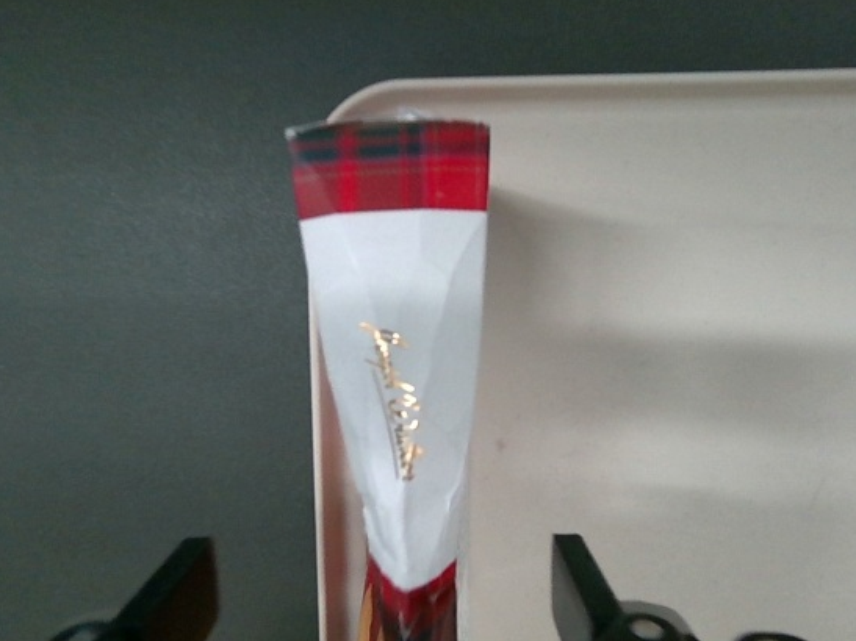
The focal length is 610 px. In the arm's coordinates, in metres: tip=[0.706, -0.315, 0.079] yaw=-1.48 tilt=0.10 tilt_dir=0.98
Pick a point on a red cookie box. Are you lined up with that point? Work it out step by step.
Red cookie box: pixel (396, 419)
Where the gripper would land: (379, 544)
Gap right in the image ≈ 0.010 m
Gap up in the image ≈ 0.043 m
Image right, in the arm's axes = (cos(yaw), sin(yaw)) = (cos(-1.48), sin(-1.48)) = (0.091, -0.996)
Image up, in the arm's axes = (-sin(yaw), cos(yaw)) = (0.996, 0.091)
Move = gap right · image right + gap up · image up = 0.010 · (0.091, -0.996) + 0.043 · (0.996, 0.091) = (0.044, -0.006) m
Goal = tip + move = (0.706, -0.315) + (0.044, -0.006) = (0.750, -0.321) m
Length of the move = √(0.044² + (-0.006)²) = 0.044 m
Lined up (within 0.02 m)? 0.044 ≥ 0.02, so no
